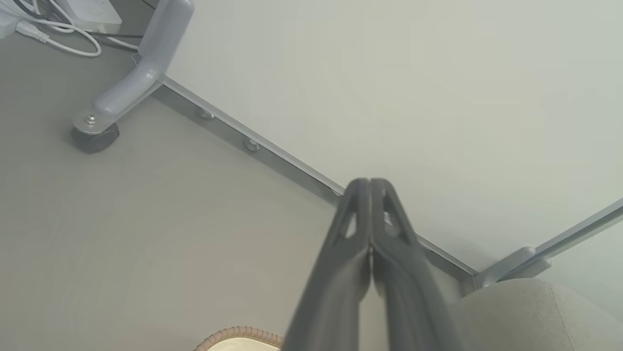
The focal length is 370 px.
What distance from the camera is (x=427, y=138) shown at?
27.41 inches

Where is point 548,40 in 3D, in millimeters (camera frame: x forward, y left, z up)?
(517, -377, 215)

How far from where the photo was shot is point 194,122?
789mm

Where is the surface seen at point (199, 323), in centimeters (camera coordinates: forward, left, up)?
(57.8, 15.6, -21.0)

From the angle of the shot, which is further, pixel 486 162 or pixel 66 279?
pixel 486 162

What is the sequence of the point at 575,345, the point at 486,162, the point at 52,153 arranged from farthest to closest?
1. the point at 486,162
2. the point at 52,153
3. the point at 575,345

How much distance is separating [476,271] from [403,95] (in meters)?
0.591

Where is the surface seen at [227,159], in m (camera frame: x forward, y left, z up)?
(0.778, 0.167, 0.034)

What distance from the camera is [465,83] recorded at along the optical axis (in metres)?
0.599

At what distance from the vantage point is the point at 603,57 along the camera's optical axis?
1.685 feet

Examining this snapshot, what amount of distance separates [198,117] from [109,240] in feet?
1.020

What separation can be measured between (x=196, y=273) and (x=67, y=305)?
0.163 m

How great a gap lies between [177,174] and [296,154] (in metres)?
0.226

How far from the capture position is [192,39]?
645 millimetres

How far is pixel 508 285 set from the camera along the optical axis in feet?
2.062

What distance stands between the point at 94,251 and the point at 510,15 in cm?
69.4

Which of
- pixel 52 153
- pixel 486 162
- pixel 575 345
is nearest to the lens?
pixel 575 345

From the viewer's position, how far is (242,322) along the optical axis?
609 millimetres

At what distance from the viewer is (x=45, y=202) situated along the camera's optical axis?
1.842 feet

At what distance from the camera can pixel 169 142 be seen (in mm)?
728

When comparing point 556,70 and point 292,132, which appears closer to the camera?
point 556,70

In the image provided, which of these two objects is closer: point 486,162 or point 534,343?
point 534,343

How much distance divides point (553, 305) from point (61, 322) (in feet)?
2.236
